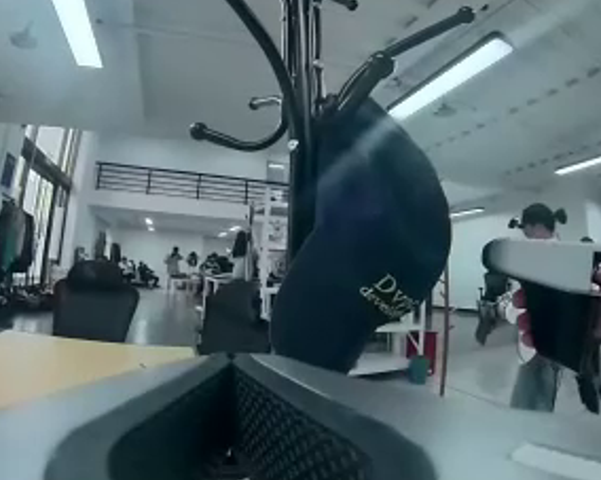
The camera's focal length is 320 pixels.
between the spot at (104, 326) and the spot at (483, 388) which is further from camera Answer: spot at (483, 388)
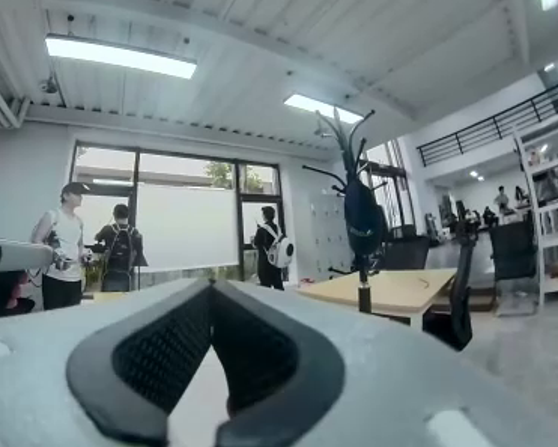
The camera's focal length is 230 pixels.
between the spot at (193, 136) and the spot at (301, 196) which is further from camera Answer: spot at (301, 196)
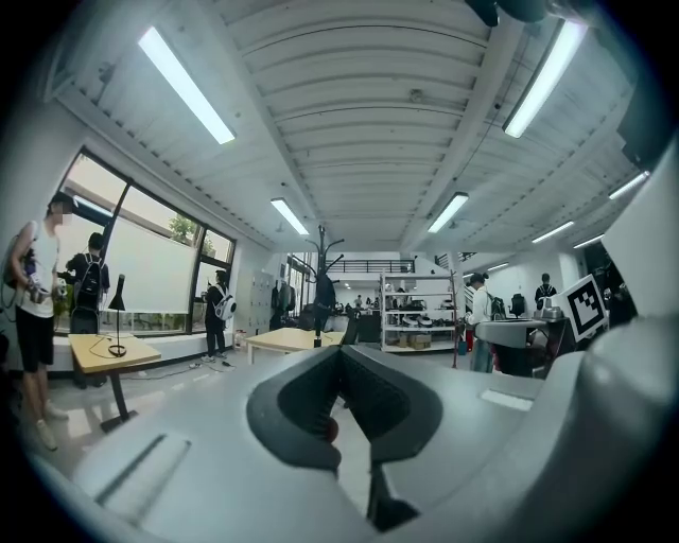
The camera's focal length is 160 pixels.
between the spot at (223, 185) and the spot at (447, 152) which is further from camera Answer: spot at (223, 185)
